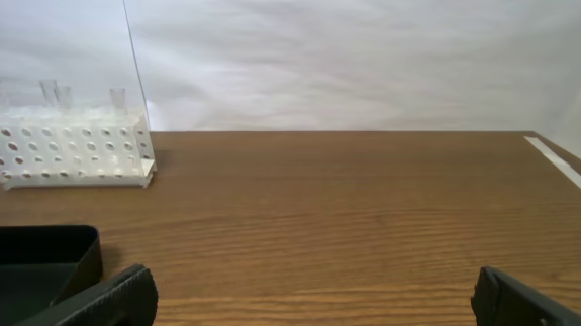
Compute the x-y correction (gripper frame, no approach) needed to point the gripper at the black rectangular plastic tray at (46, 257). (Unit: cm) It's 26.3 cm left and 14.0 cm down in the gripper's frame.
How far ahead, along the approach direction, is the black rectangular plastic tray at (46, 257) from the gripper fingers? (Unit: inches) I'd say 6.7 in.
